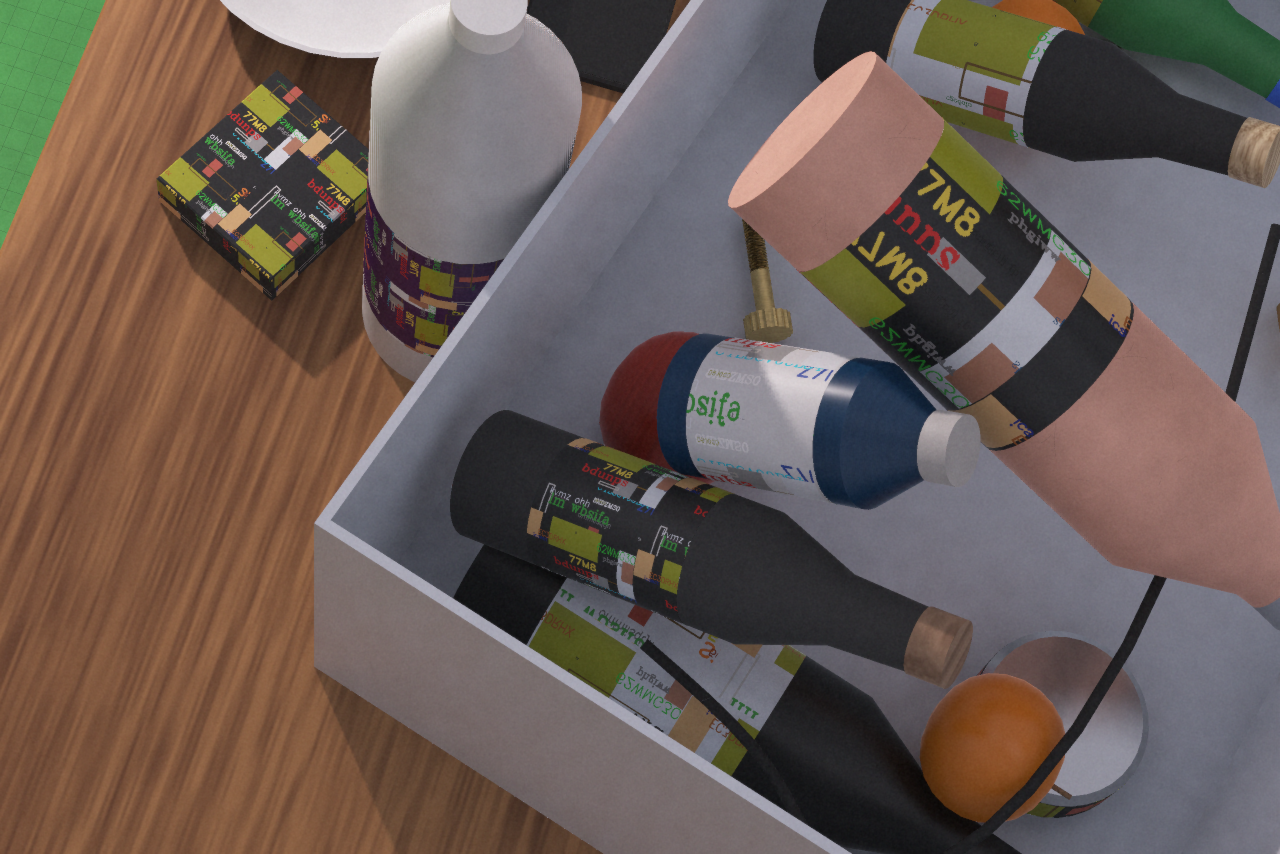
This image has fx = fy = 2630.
Work out which of the bottle at 685,549 and the box at 270,184 is closer to the camera.
=> bottle
From the camera, how far is the spot at pixel 1047,118? Answer in cm.
=> 126.5
Give me the depth of the spot at pixel 823,434. Answer in cm.
=> 107.2
